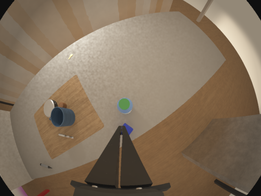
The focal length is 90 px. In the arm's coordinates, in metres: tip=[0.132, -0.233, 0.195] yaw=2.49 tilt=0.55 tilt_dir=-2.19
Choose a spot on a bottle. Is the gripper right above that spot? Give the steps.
Bottle: pixel (124, 106)
Spot straight below the gripper: (125, 121)
Error right in the image: about 0.003 m
Error up in the image: about 0.047 m
Image right, in the arm's axes = (cos(yaw), sin(yaw)) = (cos(2.49), sin(2.49)) = (-0.795, 0.606)
Image up, in the arm's axes = (-sin(yaw), cos(yaw)) = (-0.606, -0.795)
Move = error right * image right + error up * image up = 0.003 * (-0.795, 0.606) + 0.047 * (-0.606, -0.795) = (-0.031, -0.036) m
Target = tip + move = (0.132, -0.233) + (-0.031, -0.036) = (0.101, -0.269) m
Length of the move = sqrt((-0.031)^2 + (-0.036)^2) = 0.048 m
Lined up (within 0.02 m)? 0.048 >= 0.02, so no
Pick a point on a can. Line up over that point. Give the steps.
Can: pixel (49, 107)
Spot straight below the gripper: (125, 121)
Error right in the image: about -0.350 m
Error up in the image: about 0.047 m
Image right, in the arm's axes = (cos(yaw), sin(yaw)) = (cos(2.49), sin(2.49)) = (-0.795, 0.606)
Image up, in the arm's axes = (-sin(yaw), cos(yaw)) = (-0.606, -0.795)
Move = error right * image right + error up * image up = -0.350 * (-0.795, 0.606) + 0.047 * (-0.606, -0.795) = (0.250, -0.249) m
Target = tip + move = (0.132, -0.233) + (0.250, -0.249) = (0.382, -0.482) m
Length of the move = sqrt(0.250^2 + (-0.249)^2) = 0.353 m
Lined up before moving (within 0.02 m)? 0.353 >= 0.02, so no
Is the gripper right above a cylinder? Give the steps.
Cylinder: pixel (62, 105)
Spot straight below the gripper: (125, 121)
Error right in the image: about -0.267 m
Error up in the image: about 0.059 m
Image right, in the arm's axes = (cos(yaw), sin(yaw)) = (cos(2.49), sin(2.49)) = (-0.795, 0.606)
Image up, in the arm's axes = (-sin(yaw), cos(yaw)) = (-0.606, -0.795)
Move = error right * image right + error up * image up = -0.267 * (-0.795, 0.606) + 0.059 * (-0.606, -0.795) = (0.177, -0.209) m
Target = tip + move = (0.132, -0.233) + (0.177, -0.209) = (0.309, -0.442) m
Length of the move = sqrt(0.177^2 + (-0.209)^2) = 0.274 m
Lined up (within 0.02 m)? 0.274 >= 0.02, so no
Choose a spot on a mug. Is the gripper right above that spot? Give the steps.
Mug: pixel (58, 116)
Spot straight below the gripper: (125, 121)
Error right in the image: about -0.287 m
Error up in the image: about 0.007 m
Image right, in the arm's axes = (cos(yaw), sin(yaw)) = (cos(2.49), sin(2.49)) = (-0.795, 0.606)
Image up, in the arm's axes = (-sin(yaw), cos(yaw)) = (-0.606, -0.795)
Move = error right * image right + error up * image up = -0.287 * (-0.795, 0.606) + 0.007 * (-0.606, -0.795) = (0.224, -0.179) m
Target = tip + move = (0.132, -0.233) + (0.224, -0.179) = (0.356, -0.412) m
Length of the move = sqrt(0.224^2 + (-0.179)^2) = 0.287 m
Lined up (within 0.02 m)? 0.287 >= 0.02, so no
